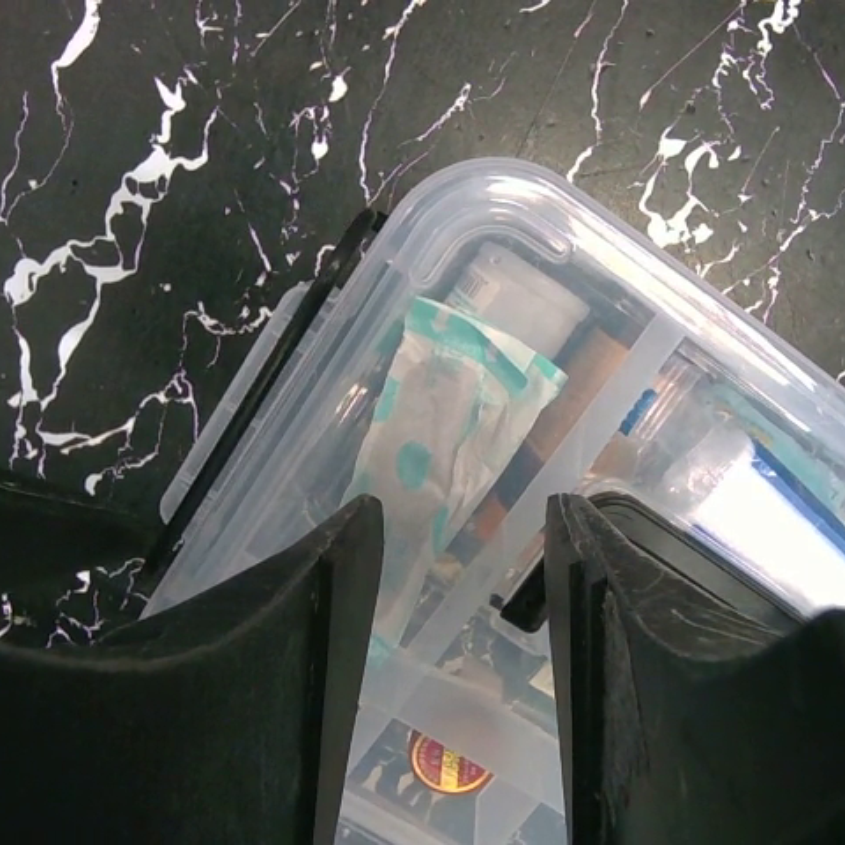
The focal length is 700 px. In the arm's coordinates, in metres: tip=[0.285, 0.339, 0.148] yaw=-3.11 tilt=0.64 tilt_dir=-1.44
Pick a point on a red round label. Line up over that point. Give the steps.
Red round label: at (440, 770)
Going straight down, the gripper lands at: (463, 499)
Offset right in the picture: about -0.007 m
Offset up in the picture: about -0.078 m
Picture right, in the arm's axes = (cos(yaw), sin(yaw)) = (cos(-3.11), sin(-3.11)) = (-1.000, -0.032)
Picture up, in the arm's axes = (-sin(yaw), cos(yaw)) = (0.032, -1.000)
Move = offset right * picture right + offset up * picture up = -0.007 * (-1.000, -0.032) + (-0.078) * (0.032, -1.000) = (0.005, 0.078) m
Goal = tip + move = (0.285, 0.339) + (0.005, 0.078) = (0.290, 0.417) m
Length of the move = sqrt(0.005^2 + 0.078^2) = 0.078 m
Lined up already (within 0.02 m)? 0.078 >= 0.02, so no
